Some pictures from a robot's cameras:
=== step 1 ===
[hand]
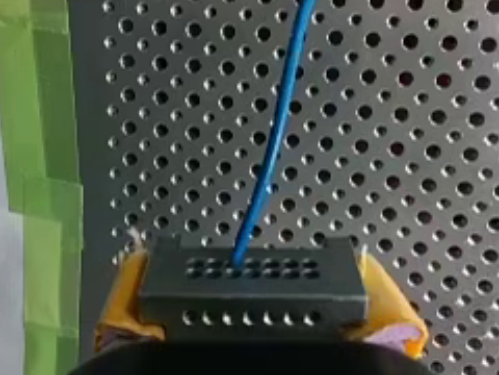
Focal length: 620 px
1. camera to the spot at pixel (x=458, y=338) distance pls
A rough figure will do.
about 15 inches
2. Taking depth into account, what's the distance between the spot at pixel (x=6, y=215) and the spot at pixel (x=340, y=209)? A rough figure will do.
about 9 inches
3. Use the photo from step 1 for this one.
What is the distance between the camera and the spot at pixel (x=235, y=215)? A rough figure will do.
about 15 inches
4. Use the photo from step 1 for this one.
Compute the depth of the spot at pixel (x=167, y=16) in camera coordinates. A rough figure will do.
about 14 inches
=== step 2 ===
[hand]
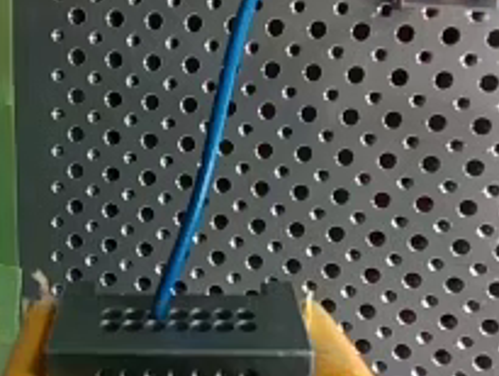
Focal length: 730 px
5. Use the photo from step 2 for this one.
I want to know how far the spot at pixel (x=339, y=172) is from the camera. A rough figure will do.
about 15 inches
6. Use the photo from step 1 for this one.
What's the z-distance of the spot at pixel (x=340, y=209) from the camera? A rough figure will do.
about 15 inches
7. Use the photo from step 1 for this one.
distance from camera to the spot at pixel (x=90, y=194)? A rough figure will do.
about 16 inches
